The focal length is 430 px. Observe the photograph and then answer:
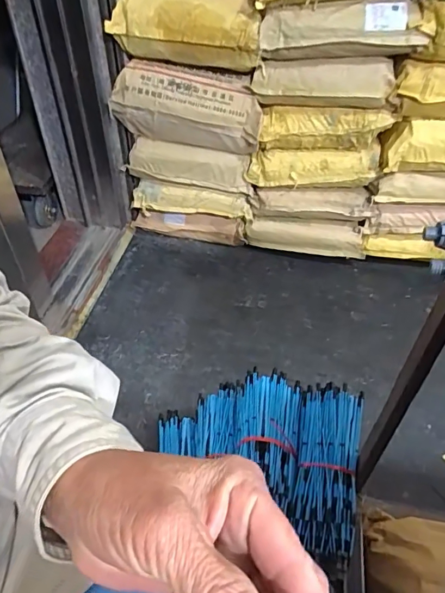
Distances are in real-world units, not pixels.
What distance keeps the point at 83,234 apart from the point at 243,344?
765 millimetres

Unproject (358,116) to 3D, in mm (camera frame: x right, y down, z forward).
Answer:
(402, -532, 1283)

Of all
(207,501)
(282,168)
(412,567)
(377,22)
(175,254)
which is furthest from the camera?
(175,254)

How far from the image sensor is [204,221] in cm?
154.9

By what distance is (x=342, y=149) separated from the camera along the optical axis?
4.418 ft

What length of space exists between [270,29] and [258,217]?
562 millimetres

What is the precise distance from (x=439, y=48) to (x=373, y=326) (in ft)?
2.536

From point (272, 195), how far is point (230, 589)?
136.8 centimetres

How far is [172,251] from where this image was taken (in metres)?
1.581

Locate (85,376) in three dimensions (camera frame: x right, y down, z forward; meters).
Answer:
(-0.082, 0.048, 0.260)

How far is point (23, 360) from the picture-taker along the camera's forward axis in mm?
259

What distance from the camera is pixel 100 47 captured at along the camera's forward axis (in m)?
1.206

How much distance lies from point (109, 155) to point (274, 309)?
2.452ft

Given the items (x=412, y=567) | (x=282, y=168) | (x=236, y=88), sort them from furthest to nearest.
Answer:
(x=282, y=168) → (x=236, y=88) → (x=412, y=567)

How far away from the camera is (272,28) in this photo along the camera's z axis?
110.0cm

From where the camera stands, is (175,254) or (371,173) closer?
(371,173)

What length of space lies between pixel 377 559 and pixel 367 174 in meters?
1.047

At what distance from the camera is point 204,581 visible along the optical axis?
14.8 cm

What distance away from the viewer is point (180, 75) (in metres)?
1.249

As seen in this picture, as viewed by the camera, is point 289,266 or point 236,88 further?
point 289,266

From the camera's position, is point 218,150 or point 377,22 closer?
point 377,22

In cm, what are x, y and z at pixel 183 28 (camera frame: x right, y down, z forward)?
(-10.2, -69.6, 112.7)

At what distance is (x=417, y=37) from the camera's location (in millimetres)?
1141
